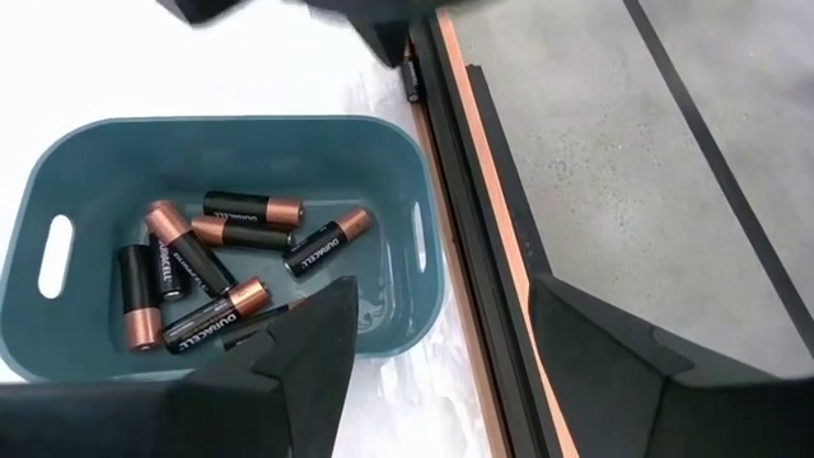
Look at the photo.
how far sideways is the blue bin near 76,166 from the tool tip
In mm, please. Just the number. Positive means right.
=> -150
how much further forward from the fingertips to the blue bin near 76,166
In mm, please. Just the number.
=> 75
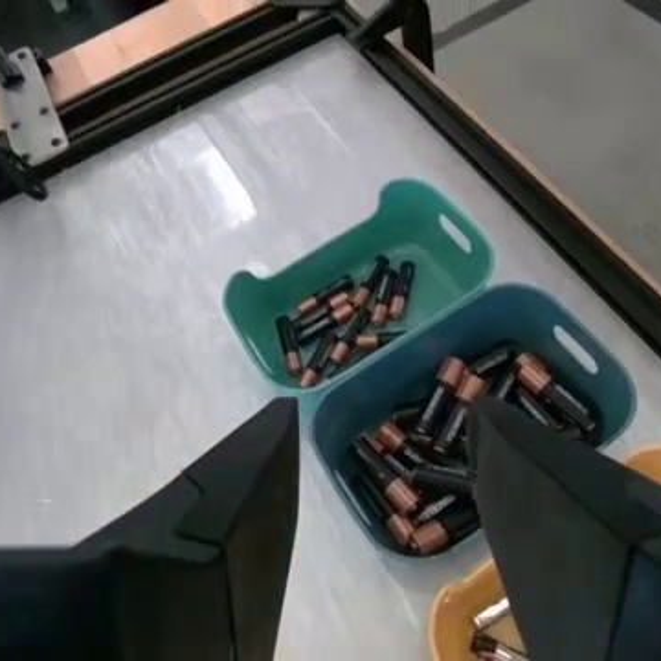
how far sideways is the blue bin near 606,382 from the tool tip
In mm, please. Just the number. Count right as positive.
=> 135
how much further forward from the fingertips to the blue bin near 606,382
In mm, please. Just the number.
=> 186
